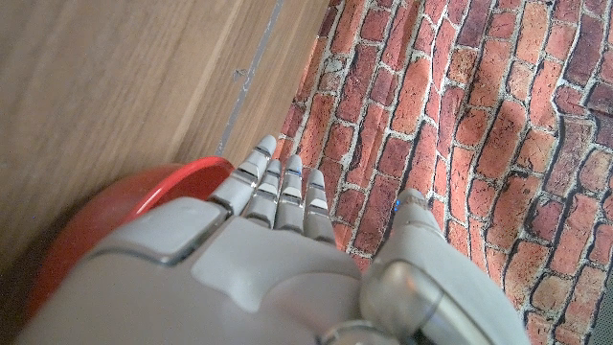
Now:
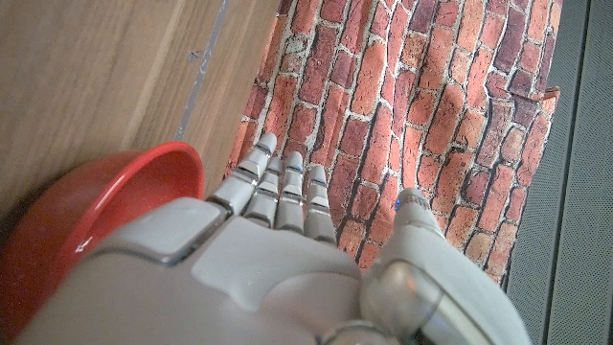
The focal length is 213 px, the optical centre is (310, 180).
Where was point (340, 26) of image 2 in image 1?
[381, 44]
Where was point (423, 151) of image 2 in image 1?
[475, 175]
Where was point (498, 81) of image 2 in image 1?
[571, 96]
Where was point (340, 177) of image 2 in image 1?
[377, 199]
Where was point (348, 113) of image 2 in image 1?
[387, 131]
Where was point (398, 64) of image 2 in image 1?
[445, 80]
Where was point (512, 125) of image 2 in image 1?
[594, 146]
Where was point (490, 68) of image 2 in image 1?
[560, 81]
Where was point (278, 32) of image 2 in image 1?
[317, 53]
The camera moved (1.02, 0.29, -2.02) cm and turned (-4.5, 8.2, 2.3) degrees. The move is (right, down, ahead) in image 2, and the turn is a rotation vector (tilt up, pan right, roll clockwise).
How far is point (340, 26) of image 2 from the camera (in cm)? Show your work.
Match in image 1: (381, 44)
Lens distortion: small, but non-square pixels can throw off triangulation
Depth by eye ≈ 55.2 cm
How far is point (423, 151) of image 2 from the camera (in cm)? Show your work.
Match in image 1: (475, 175)
Lens distortion: small
Without the rotation = (475, 175) rotated by (4.5, -8.2, -2.3) degrees = (431, 154)
Parallax in x = 431 - 423 = 8 px, too small to triangulate
Depth by eye ≈ 62.8 cm
